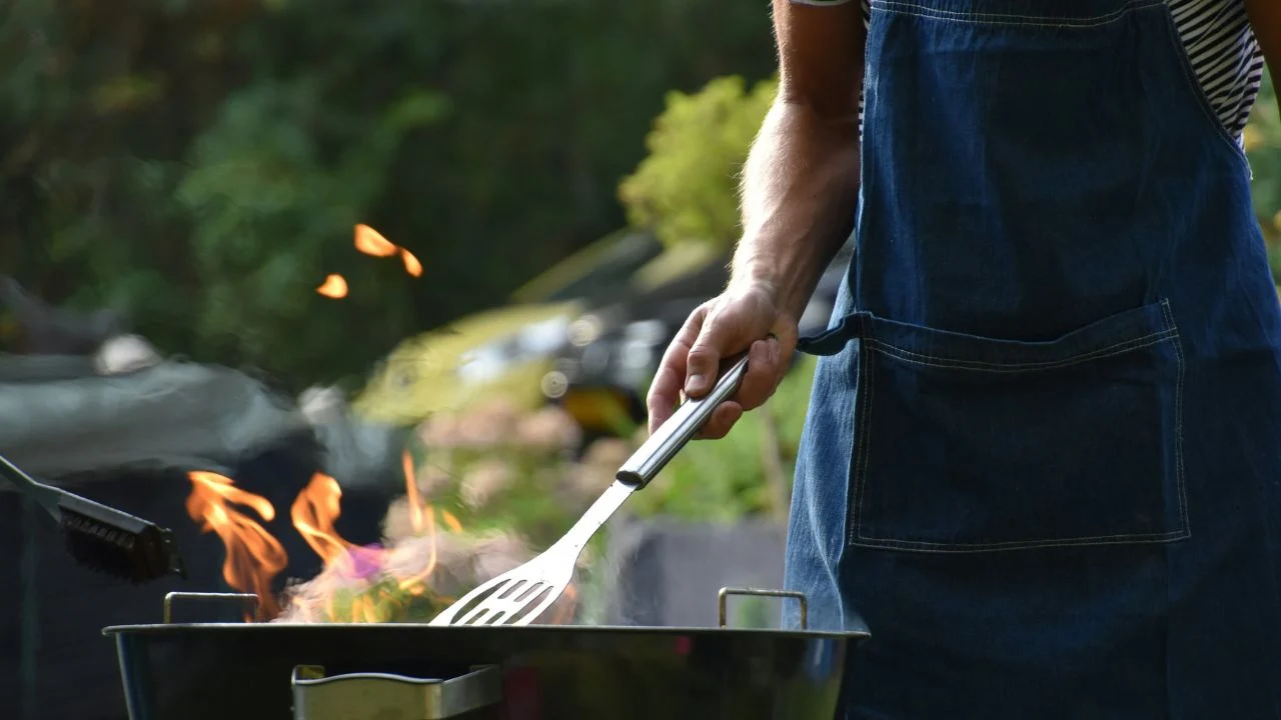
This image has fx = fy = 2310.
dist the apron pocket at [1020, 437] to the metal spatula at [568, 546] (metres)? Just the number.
0.40
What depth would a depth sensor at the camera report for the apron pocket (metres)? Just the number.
1.94
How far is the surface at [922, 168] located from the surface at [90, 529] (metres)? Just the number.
0.77
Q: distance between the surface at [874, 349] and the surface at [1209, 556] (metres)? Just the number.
0.33
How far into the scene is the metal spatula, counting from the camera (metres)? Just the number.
1.82
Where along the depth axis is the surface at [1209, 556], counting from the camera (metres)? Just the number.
1.92
